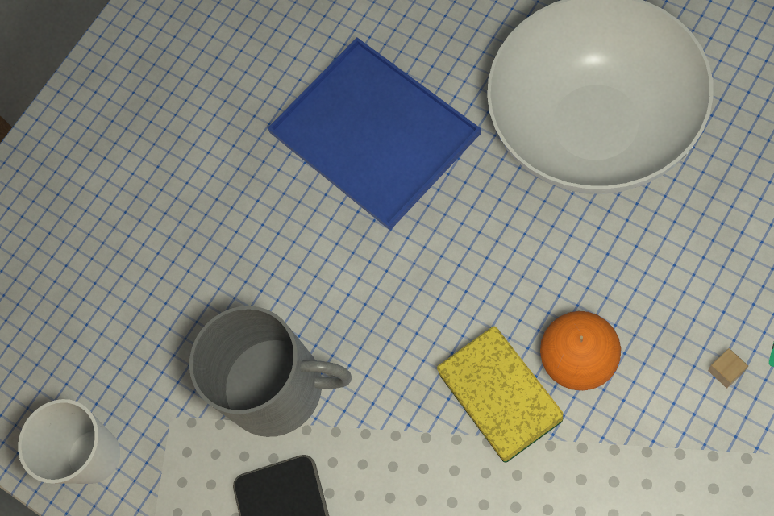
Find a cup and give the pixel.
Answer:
[67, 445]

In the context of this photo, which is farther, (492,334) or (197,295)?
(197,295)

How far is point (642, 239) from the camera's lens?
3.114ft

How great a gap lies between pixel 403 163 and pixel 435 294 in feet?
0.450

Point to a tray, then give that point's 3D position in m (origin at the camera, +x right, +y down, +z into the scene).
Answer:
(374,132), at (-0.012, -0.123, 1.025)

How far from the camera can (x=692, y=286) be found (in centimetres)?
92.7

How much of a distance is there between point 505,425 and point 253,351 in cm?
24.4

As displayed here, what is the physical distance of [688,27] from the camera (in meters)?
1.017

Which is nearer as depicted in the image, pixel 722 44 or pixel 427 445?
pixel 427 445

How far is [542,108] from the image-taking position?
1.003 metres

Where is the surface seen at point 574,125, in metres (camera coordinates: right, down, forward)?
(0.178, -0.126, 0.994)

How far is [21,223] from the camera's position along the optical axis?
3.451 ft

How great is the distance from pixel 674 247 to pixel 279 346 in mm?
370

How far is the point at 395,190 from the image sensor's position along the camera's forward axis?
999 mm

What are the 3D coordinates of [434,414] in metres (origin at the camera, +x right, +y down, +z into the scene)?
(0.042, 0.138, 0.921)

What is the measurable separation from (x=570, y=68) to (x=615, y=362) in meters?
0.304

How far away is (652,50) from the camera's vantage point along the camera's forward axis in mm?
982

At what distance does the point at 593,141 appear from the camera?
3.233 ft

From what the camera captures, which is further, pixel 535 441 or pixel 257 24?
pixel 257 24
